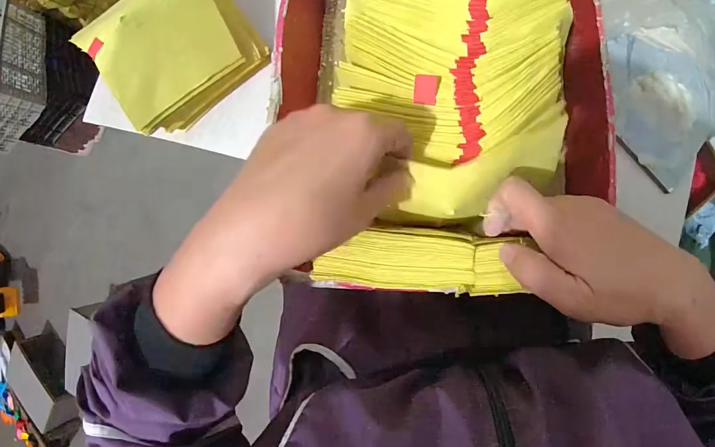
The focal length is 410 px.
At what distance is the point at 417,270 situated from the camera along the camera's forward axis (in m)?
0.273

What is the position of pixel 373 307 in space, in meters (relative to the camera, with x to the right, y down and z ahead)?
(0.014, 0.081, 0.388)

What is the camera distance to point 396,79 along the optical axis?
28.7 centimetres

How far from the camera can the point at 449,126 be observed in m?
0.281

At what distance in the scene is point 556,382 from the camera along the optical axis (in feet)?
0.685

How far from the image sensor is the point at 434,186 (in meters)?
0.280

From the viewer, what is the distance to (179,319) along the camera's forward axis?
0.190 meters

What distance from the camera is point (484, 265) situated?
0.270 m

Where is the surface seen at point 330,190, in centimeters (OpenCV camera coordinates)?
(-1.3, -1.6, 19.4)

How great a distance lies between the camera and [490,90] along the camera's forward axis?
276mm

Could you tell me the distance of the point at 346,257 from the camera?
277 mm

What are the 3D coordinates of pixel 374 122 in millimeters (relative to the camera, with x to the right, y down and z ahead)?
(7, -52, 207)
